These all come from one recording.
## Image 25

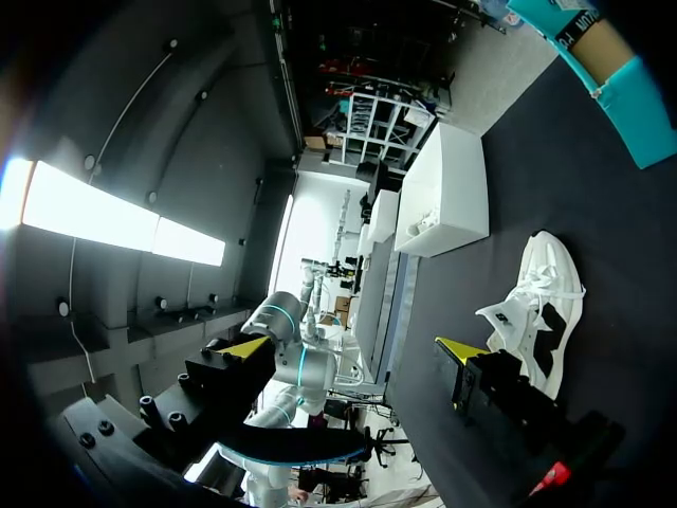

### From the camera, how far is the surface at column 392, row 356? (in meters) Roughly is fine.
1.2 metres

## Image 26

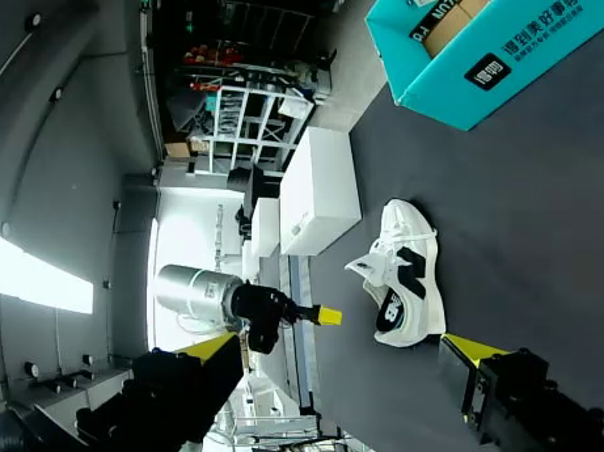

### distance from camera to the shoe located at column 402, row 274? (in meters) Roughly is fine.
0.4 metres

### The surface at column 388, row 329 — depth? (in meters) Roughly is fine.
0.4 metres

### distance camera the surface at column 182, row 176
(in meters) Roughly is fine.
5.2 metres

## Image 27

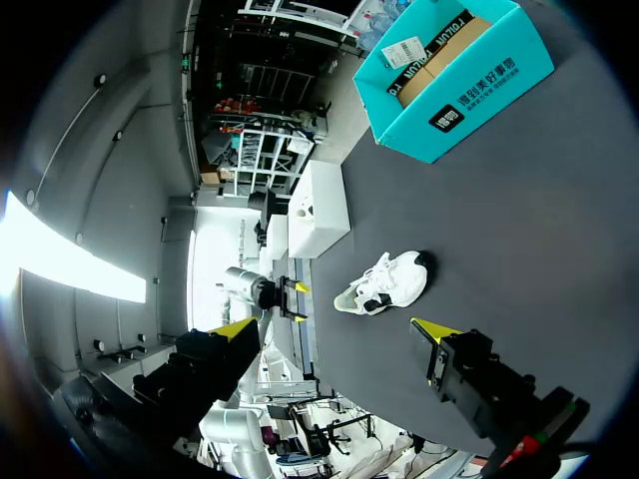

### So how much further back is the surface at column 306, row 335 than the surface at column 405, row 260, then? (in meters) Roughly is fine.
0.9 metres

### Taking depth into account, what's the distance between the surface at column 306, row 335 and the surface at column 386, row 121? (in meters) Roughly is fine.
1.4 metres

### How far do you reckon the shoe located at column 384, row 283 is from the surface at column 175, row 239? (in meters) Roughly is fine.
5.3 metres

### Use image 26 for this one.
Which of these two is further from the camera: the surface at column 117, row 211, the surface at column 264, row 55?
the surface at column 117, row 211

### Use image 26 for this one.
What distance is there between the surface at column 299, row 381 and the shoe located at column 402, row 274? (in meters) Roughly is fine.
1.2 metres

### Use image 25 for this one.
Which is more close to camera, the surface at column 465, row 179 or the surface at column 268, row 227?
the surface at column 465, row 179

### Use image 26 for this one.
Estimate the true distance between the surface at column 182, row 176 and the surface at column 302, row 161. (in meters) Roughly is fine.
5.0 metres

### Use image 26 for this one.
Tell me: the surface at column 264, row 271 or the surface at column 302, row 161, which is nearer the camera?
the surface at column 302, row 161

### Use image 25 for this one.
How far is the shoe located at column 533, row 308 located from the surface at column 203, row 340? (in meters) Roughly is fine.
4.6 metres

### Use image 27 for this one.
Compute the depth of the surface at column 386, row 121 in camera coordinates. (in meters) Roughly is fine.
0.4 metres

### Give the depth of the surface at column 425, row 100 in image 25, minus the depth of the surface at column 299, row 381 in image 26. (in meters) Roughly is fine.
1.1 metres

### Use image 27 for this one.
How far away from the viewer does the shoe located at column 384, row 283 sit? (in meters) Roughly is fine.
0.4 metres

